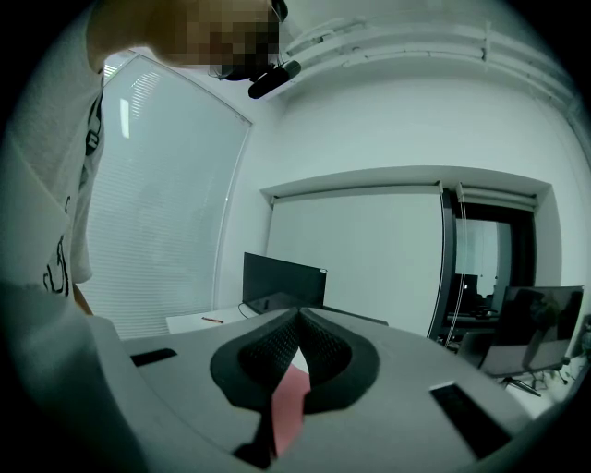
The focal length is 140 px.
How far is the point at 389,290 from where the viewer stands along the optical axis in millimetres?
697

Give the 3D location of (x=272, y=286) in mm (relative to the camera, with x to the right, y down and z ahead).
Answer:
(-137, 279, 734)

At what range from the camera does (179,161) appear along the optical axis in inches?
28.64

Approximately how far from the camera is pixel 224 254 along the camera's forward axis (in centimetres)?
105.3

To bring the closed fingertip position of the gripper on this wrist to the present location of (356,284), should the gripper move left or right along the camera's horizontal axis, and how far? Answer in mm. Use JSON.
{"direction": "right", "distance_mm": 376}

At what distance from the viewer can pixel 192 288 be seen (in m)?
0.853

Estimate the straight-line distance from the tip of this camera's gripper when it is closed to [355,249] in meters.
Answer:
0.834

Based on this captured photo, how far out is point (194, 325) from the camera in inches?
26.15

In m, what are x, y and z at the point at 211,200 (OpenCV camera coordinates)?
(-0.667, -0.271, 0.952)

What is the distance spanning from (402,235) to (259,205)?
3.841ft

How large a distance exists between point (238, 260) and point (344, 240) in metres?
0.883

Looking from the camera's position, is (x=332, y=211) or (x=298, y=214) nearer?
(x=332, y=211)

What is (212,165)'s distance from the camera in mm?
929

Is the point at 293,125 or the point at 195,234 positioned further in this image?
the point at 293,125

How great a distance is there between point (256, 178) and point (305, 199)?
527mm

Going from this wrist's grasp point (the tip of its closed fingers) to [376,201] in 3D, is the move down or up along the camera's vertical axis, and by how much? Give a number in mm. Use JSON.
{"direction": "up", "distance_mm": 275}

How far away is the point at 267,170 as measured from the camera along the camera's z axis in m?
1.268

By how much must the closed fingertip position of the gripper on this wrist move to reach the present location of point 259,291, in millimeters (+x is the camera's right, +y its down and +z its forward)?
(-227, 289, 705)

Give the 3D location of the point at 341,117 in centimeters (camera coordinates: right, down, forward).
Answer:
(35.5, -97.4, 91.4)

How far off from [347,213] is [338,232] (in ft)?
0.466

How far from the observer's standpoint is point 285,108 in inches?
55.65

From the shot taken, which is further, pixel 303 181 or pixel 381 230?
pixel 303 181

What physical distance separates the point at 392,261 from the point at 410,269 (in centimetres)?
11.1

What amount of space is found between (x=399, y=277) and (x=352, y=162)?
0.758m

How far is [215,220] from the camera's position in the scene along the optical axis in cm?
99.2
